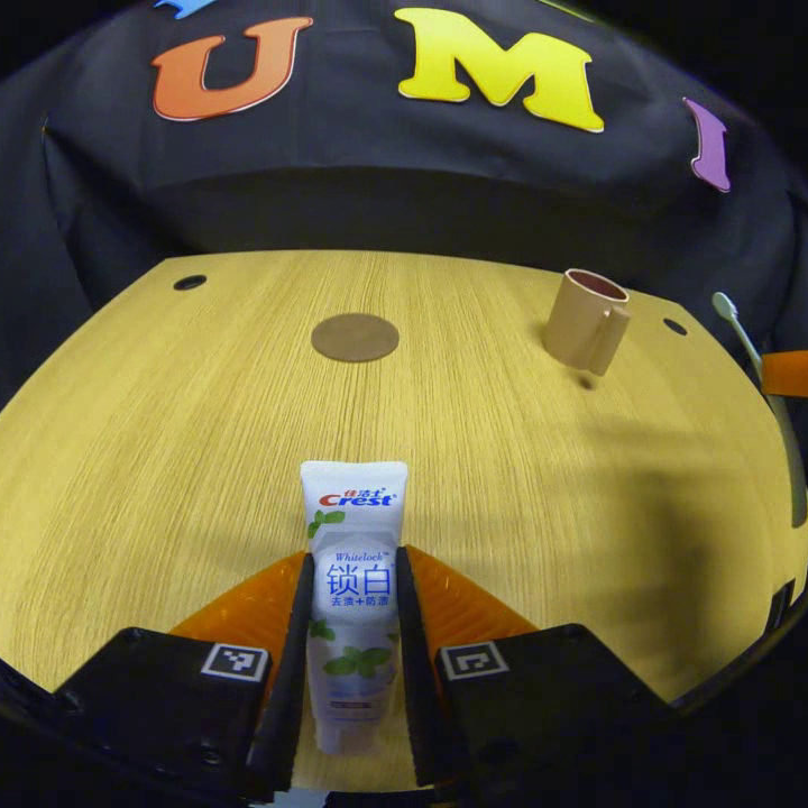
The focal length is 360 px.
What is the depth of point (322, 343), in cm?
36.9
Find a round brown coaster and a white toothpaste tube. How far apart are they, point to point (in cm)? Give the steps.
Round brown coaster: at (355, 338), depth ≈ 37.6 cm
White toothpaste tube: at (349, 489), depth ≈ 14.5 cm
Difference in the image plane ≈ 12.6 cm
Depth difference = 37.6 - 14.5 = 23.1 cm
Straight-line distance = √(difference in the image plane² + depth difference²) = √(12.6² + 23.1²) = 26.3 cm
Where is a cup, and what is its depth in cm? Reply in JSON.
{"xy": [589, 318], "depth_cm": 29.7}
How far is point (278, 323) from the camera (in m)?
0.403
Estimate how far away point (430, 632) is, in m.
0.085
